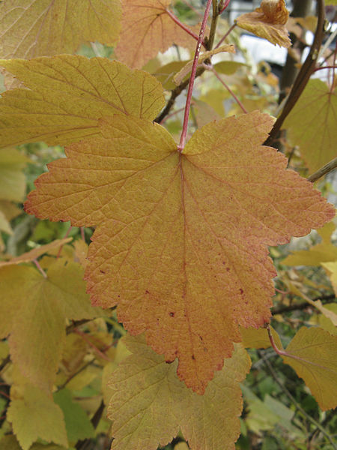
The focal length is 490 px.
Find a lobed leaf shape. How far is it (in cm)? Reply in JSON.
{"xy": [183, 229], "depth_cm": 14.1}
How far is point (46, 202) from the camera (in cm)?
13.7
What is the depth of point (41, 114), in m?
0.15
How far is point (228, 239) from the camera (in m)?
0.14
